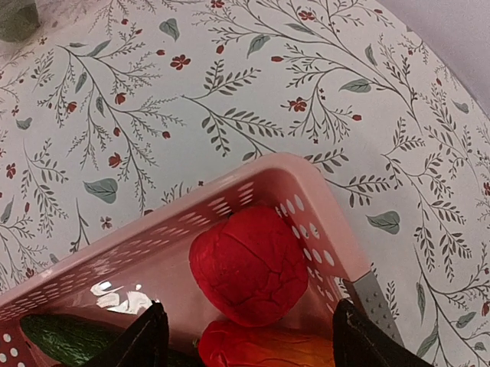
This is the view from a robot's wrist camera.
The true width of the red ball is 57 mm.
The pepper located at (228, 344) lies at roughly 132 mm from the camera.
